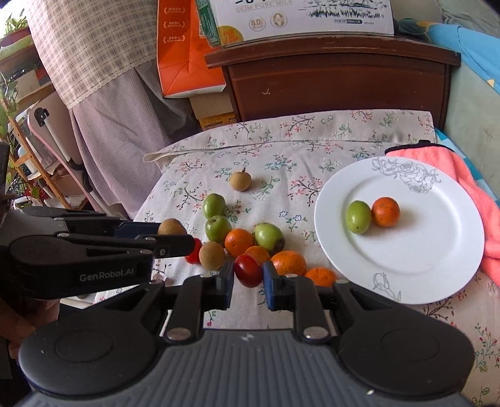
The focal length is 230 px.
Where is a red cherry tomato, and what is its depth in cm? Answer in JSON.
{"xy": [248, 271], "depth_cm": 13.0}
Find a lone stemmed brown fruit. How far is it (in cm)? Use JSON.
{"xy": [240, 181], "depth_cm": 30.4}
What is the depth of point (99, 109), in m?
0.465
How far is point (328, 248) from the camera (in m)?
0.205
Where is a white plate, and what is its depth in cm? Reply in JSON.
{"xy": [437, 275], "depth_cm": 15.0}
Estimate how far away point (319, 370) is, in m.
0.042
